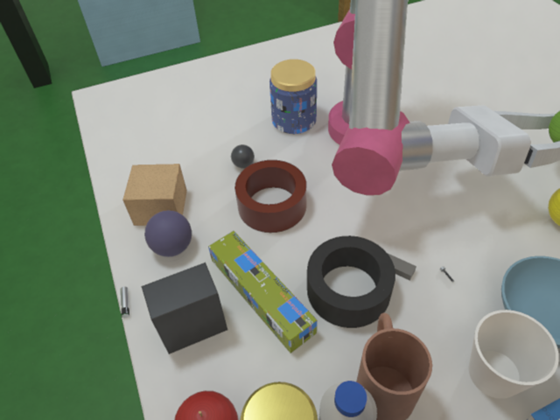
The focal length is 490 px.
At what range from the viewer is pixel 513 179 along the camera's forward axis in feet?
2.602

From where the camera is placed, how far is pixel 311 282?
0.629 metres

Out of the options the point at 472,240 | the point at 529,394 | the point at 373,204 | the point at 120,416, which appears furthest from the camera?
the point at 120,416

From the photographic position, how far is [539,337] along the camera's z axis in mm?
551

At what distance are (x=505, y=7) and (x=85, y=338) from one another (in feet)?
5.143

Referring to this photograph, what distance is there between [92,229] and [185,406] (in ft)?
5.151

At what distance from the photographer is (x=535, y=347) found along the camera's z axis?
56.0cm

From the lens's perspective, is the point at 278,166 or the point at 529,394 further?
the point at 278,166

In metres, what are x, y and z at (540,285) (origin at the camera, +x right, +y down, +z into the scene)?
(0.348, 0.101, 0.657)

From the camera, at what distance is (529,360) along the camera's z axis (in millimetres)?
570

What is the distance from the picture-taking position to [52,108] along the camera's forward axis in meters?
2.462

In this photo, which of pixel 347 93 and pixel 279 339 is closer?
pixel 279 339

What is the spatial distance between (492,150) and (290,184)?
0.296m

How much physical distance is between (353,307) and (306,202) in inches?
8.42

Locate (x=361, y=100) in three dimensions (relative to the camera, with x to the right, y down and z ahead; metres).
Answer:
(0.103, -0.138, 0.616)

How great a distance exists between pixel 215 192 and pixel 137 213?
0.130 metres

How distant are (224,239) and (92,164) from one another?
0.319 m

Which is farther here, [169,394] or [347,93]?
[347,93]

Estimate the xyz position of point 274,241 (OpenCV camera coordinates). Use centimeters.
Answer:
(-0.8, 4.8, 73.2)

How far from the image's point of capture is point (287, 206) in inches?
28.06

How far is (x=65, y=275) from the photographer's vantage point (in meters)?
1.817

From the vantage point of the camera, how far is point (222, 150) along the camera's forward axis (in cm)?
86.4

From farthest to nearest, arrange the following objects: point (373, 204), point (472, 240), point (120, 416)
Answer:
point (120, 416)
point (373, 204)
point (472, 240)
